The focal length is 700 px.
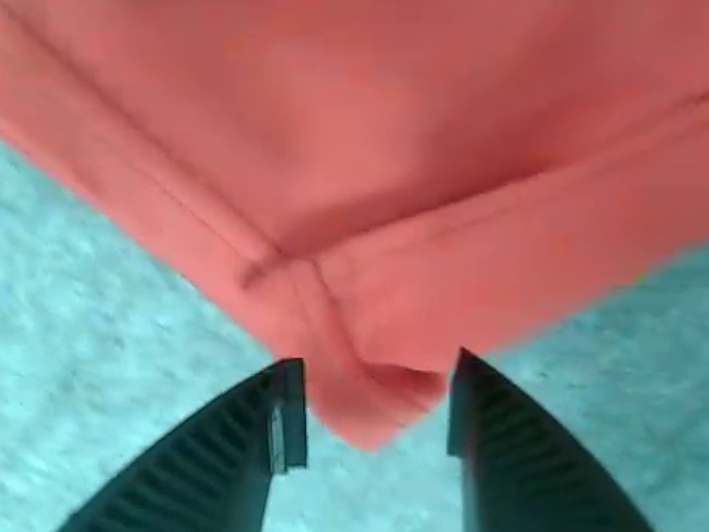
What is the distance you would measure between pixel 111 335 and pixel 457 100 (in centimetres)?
9.9

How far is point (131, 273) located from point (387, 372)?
66mm

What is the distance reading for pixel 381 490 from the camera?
19.9 cm

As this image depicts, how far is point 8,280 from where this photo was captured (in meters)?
0.162

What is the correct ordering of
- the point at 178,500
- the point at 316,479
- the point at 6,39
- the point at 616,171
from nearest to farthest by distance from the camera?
the point at 178,500 → the point at 6,39 → the point at 616,171 → the point at 316,479

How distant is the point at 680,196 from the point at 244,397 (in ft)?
0.357

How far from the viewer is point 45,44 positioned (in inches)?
5.21

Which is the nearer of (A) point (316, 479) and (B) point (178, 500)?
(B) point (178, 500)

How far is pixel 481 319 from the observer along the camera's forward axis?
171mm

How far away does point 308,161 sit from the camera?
0.153m

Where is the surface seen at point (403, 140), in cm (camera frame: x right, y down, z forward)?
(1.1, -2.7, 15.2)

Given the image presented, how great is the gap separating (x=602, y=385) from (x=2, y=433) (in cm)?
15.7

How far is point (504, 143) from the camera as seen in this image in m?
0.155

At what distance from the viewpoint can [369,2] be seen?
0.139 meters

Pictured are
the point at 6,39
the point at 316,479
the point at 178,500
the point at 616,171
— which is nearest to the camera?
the point at 178,500

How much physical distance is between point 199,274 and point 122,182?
0.027 metres

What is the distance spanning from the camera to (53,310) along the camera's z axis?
166 millimetres

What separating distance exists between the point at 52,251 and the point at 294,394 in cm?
7.3

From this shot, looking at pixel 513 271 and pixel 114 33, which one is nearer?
pixel 114 33

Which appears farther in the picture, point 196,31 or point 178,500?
point 196,31

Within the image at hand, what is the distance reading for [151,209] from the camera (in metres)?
0.152

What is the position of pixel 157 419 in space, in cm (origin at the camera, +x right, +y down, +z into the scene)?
(-5.1, 4.0, 18.3)

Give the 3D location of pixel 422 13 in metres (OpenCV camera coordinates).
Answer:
(0.013, -0.050, 0.140)
